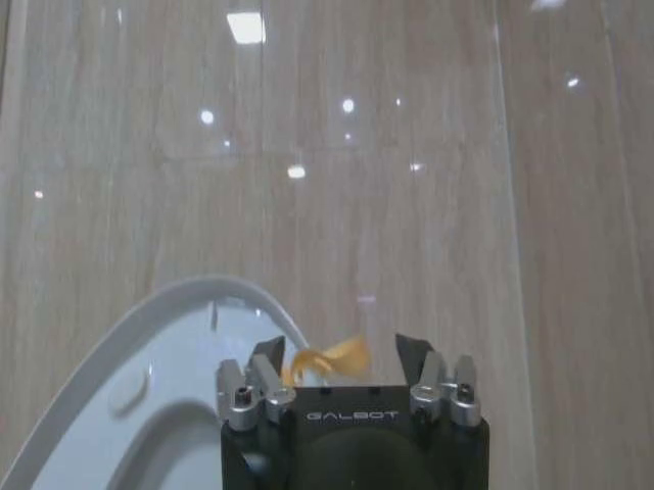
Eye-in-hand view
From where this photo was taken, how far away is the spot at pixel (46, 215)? About 31.0 in
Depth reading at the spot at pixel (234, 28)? About 32.5 in
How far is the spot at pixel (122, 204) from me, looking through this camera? About 30.7 in
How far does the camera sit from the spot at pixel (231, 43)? About 32.3 in
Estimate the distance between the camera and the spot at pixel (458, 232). About 28.1 in
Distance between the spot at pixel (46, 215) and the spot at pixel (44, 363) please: About 10.3 in
